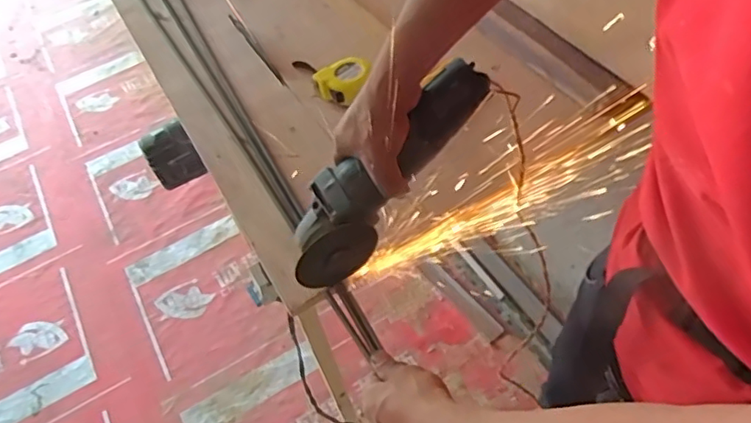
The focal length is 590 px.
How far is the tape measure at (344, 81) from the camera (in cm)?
81.8
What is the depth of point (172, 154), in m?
0.914
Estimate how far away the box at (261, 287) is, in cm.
73.3
